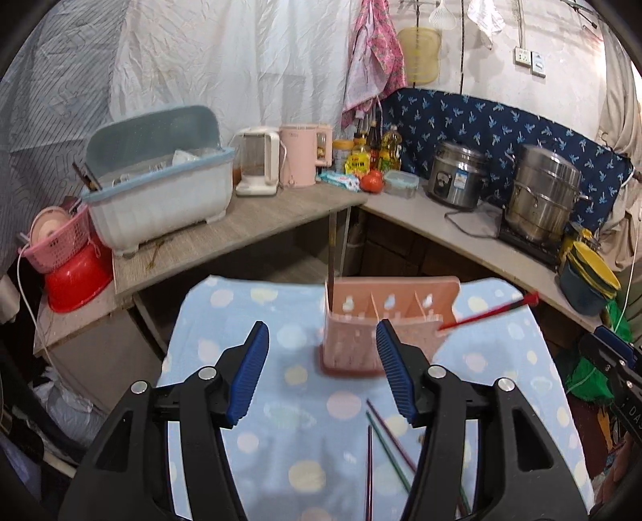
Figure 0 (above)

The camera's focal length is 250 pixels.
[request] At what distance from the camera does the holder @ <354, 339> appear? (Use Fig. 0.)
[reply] 28.1cm
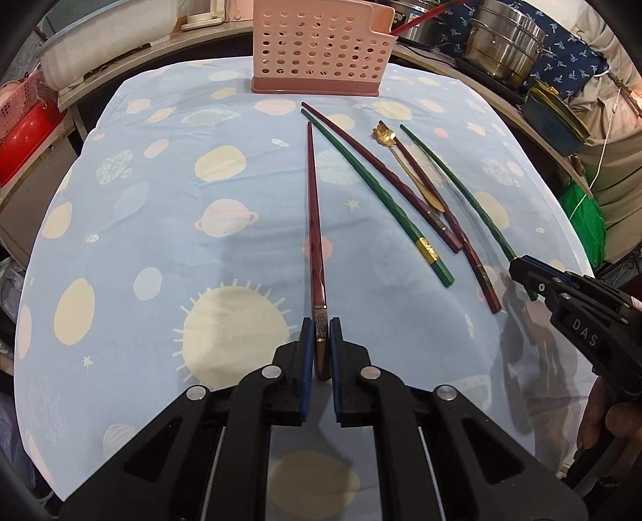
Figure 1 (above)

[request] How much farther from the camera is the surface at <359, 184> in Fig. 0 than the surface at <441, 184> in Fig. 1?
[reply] 74.8cm
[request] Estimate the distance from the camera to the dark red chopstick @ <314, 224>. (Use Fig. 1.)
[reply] 16.6cm
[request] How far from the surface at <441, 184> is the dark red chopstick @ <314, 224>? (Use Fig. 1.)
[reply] 14.0cm
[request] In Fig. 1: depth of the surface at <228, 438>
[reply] 4.3cm
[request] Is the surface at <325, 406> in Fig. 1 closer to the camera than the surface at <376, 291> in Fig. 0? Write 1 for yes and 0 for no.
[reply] 1
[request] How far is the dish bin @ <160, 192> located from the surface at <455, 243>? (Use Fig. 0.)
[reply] 80.0cm
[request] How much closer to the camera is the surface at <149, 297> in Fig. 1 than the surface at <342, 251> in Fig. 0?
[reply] 87.1cm
